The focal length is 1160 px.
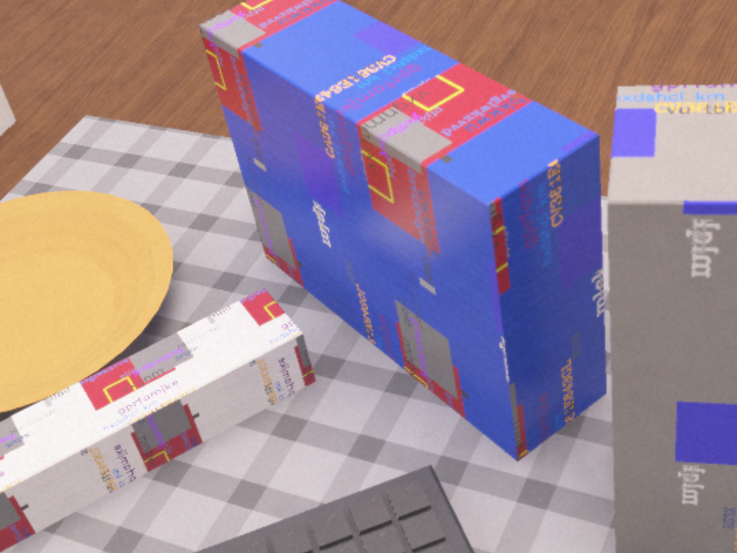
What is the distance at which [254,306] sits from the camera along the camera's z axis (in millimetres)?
616

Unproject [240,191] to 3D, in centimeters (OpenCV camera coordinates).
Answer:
(-8.3, -5.5, 75.8)

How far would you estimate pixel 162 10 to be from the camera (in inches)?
100.10

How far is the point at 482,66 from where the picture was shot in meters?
2.18

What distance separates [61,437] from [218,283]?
0.518 ft

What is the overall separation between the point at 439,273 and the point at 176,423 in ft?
0.53

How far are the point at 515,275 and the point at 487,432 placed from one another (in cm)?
11.4

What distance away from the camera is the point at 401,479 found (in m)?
0.55

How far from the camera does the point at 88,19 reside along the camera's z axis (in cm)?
256.3

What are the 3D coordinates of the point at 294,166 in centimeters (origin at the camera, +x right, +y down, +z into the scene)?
(-3.8, -5.6, 59.3)

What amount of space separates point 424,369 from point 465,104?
0.15m

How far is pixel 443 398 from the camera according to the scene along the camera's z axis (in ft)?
1.95

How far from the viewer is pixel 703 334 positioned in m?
0.41

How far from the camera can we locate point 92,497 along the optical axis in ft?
1.91

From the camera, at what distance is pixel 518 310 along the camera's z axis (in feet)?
1.64

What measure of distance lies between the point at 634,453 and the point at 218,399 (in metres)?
0.22

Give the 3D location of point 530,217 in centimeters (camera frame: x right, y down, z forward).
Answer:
(6.6, -2.4, 47.4)
